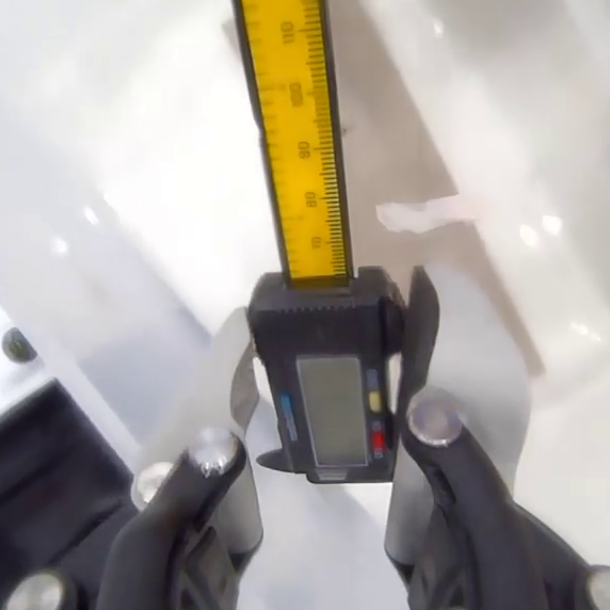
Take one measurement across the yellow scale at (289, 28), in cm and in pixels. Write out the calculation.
Physical span: about 1.5 cm
Edges: (240, 36), (326, 23)
Span in pixels = sqrt((326 - 240)^2 + (36 - 23)^2) = 87 px
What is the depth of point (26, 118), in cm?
24.6
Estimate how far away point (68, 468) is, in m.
0.77
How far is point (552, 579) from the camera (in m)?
0.07
